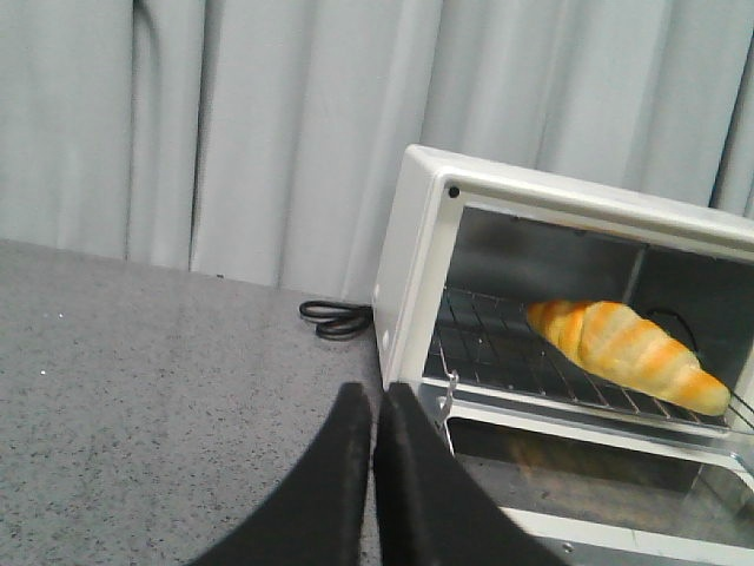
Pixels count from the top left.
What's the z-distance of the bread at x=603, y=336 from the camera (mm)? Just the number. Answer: 433
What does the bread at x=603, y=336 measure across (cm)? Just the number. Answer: 5.5
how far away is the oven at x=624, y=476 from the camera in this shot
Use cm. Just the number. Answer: 45.4
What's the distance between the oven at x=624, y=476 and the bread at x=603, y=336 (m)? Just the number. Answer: 0.116
